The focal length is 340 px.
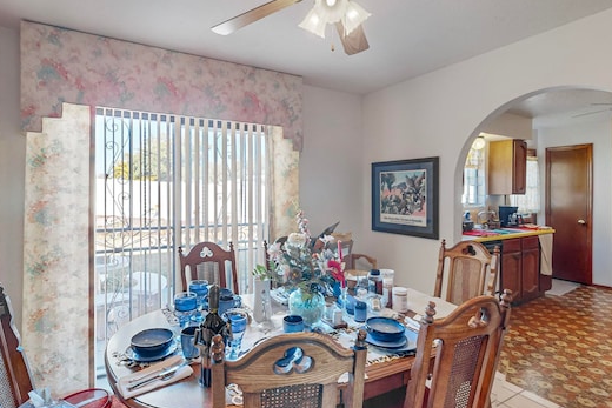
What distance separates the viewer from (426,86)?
10.8ft

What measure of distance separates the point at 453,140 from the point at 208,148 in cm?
221

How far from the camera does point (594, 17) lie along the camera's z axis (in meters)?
2.19

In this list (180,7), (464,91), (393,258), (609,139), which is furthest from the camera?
(609,139)

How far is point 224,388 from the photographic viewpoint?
852mm

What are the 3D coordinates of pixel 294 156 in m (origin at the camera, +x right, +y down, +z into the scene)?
(-0.12, -0.49, 3.43)

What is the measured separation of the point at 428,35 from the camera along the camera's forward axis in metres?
2.48

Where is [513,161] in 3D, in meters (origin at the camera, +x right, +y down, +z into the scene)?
(2.81, -0.58, 4.67)

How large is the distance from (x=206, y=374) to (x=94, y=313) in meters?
1.81

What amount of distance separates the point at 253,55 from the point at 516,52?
2077 millimetres

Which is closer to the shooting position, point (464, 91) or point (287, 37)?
point (287, 37)

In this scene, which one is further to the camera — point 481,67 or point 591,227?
point 591,227

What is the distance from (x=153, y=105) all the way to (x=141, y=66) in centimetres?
31

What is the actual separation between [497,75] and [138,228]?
10.4 feet

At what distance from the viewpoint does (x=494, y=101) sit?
2756 mm

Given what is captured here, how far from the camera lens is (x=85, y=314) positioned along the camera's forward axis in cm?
246

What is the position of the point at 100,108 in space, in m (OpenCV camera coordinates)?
(-1.61, -0.75, 2.55)

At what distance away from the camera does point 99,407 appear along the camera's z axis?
1601mm

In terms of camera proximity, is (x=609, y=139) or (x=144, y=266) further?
(x=609, y=139)

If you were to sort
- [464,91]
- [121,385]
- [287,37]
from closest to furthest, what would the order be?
[121,385]
[287,37]
[464,91]

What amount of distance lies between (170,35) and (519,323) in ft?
14.4

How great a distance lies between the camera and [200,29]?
7.67 feet

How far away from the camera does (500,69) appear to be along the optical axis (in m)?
2.71
